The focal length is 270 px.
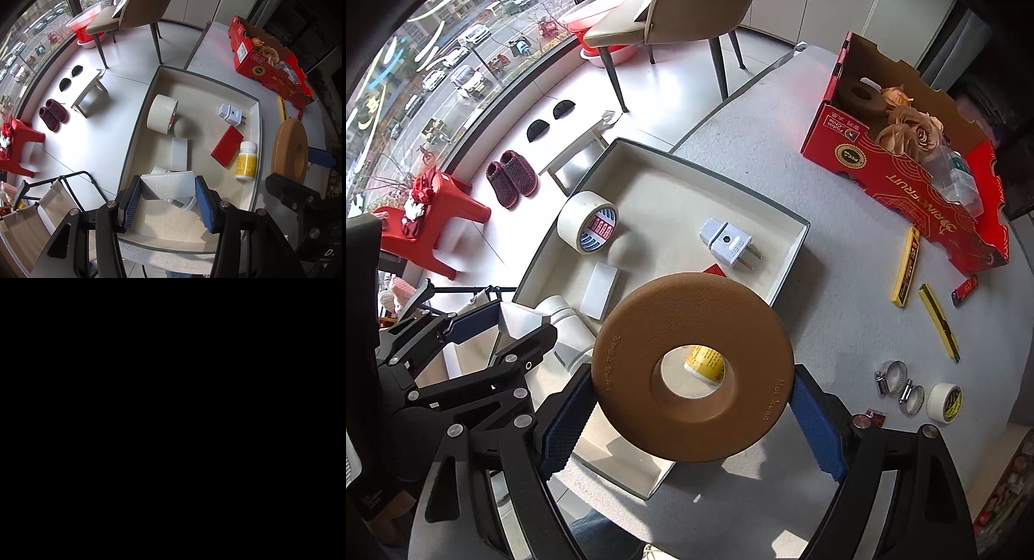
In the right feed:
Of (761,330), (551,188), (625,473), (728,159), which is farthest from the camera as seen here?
(551,188)

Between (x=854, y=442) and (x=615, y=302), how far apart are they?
21.3 cm

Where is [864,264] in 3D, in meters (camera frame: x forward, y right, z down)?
(0.229, 0.174, -0.028)

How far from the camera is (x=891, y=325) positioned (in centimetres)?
21.7

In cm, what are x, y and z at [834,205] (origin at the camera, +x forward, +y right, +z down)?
(24.0, 14.8, -9.0)

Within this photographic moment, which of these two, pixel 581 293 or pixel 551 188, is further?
pixel 551 188

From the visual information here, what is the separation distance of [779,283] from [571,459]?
26.6 cm

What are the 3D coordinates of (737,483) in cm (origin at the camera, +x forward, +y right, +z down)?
(20.7, 4.4, 18.7)

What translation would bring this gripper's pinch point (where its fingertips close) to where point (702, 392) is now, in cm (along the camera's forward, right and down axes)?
(9.1, 0.7, 5.0)

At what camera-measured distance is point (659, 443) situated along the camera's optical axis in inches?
3.83

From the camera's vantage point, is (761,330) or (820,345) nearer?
(761,330)

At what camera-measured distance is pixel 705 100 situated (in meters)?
0.860

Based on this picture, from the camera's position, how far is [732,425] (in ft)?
0.318

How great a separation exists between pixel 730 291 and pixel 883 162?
223 millimetres

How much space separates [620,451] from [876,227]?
349 mm

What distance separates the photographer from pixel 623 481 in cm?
18.8

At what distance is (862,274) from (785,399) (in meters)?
0.195

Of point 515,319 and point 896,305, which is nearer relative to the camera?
point 515,319

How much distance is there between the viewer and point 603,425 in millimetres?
221

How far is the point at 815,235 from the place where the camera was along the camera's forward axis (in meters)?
0.236

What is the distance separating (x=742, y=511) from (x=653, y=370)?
0.762ft

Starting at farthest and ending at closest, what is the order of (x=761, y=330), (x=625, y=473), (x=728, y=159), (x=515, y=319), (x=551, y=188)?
1. (x=551, y=188)
2. (x=728, y=159)
3. (x=625, y=473)
4. (x=515, y=319)
5. (x=761, y=330)

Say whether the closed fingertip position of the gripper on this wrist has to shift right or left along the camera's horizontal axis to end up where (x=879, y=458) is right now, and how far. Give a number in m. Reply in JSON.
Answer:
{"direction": "right", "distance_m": 0.052}

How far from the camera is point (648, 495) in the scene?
18.1 centimetres

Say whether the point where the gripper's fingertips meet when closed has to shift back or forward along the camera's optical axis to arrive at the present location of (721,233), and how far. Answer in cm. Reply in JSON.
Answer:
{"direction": "forward", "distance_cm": 9.1}

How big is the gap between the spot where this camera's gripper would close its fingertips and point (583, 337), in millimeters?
111

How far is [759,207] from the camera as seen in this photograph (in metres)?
0.220
